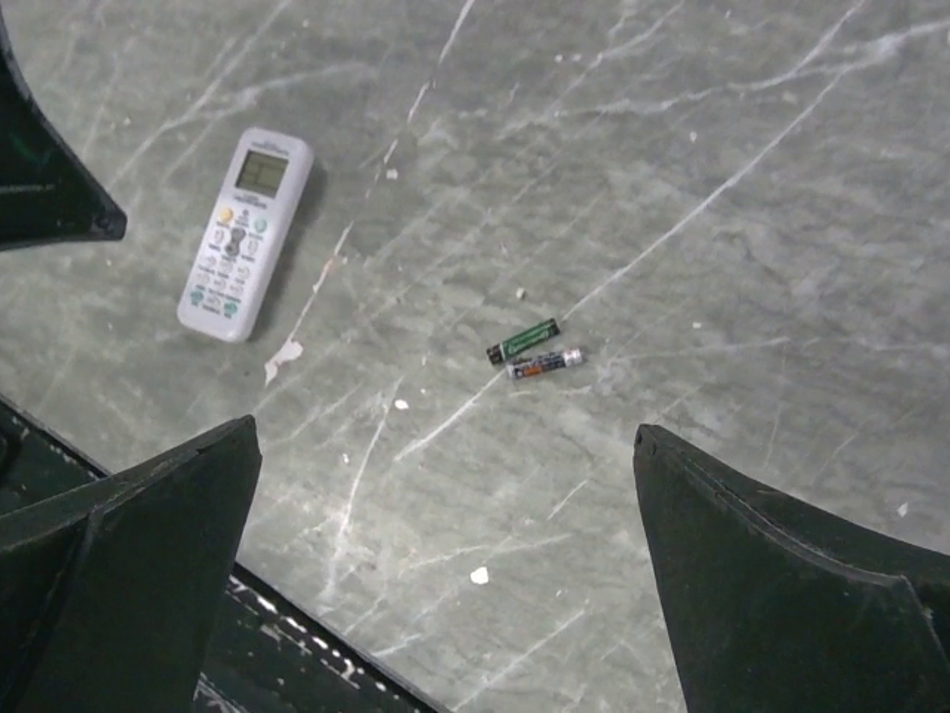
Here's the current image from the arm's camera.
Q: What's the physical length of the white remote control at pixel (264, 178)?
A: around 13.0cm
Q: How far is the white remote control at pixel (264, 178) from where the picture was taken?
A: around 39.5cm
